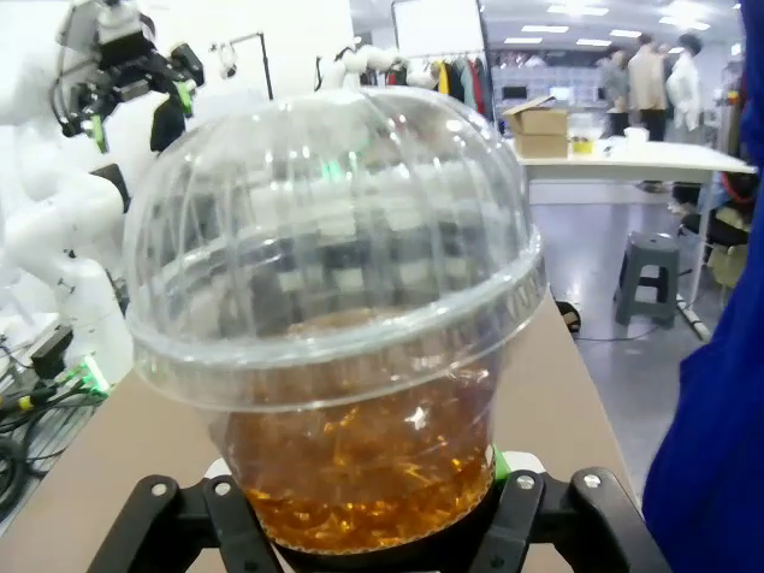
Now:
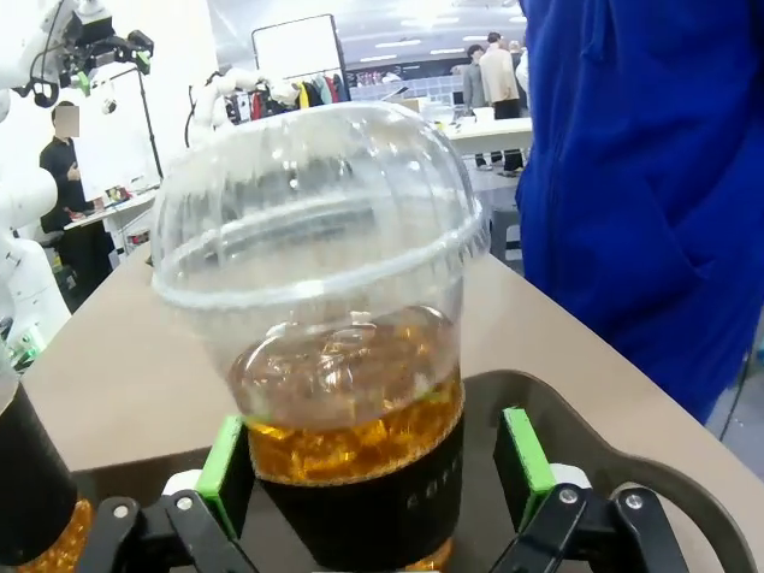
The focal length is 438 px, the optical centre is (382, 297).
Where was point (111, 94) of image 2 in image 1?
[231, 59]
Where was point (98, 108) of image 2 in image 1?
[216, 72]
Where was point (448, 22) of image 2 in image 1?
[597, 13]
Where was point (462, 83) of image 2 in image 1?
[606, 79]
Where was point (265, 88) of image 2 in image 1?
[401, 69]
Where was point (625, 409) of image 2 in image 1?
out of view
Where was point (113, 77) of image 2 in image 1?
[234, 42]
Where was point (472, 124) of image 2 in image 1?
[623, 146]
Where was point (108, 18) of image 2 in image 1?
[137, 33]
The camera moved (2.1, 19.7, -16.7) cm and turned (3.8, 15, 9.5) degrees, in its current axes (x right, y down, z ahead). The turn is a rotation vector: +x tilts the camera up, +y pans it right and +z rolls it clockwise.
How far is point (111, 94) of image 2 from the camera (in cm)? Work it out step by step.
In image 1: (231, 59)
Lens distortion: too large to triangulate
Depth ≈ 214.1 cm
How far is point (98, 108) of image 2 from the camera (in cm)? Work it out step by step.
In image 1: (216, 72)
Lens distortion: too large to triangulate
Depth ≈ 219.6 cm
